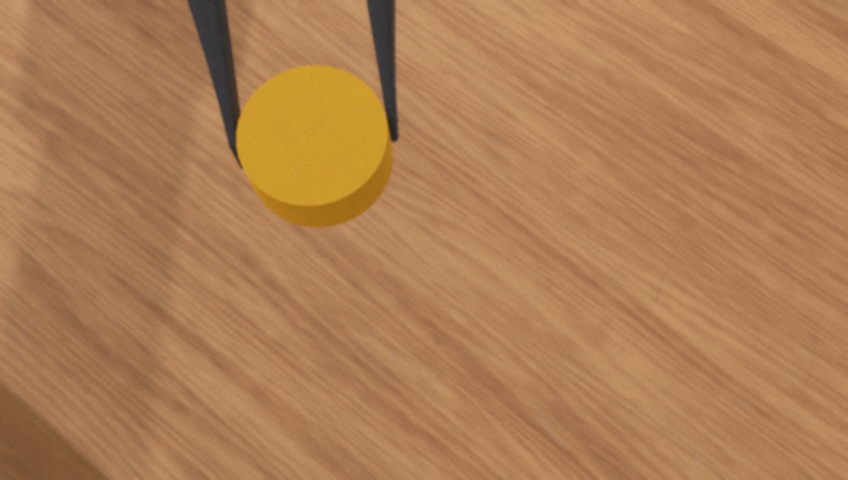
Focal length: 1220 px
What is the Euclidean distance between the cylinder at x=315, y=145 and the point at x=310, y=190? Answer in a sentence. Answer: I'd say 1.4cm.
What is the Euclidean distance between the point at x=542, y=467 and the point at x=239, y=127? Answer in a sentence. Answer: I'd say 25.8cm.
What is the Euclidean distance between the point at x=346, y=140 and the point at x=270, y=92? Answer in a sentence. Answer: I'd say 2.9cm.
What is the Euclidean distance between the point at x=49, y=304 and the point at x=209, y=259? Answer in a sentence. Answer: I'd say 8.0cm.
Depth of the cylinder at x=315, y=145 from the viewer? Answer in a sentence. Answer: It's about 36.6cm away.
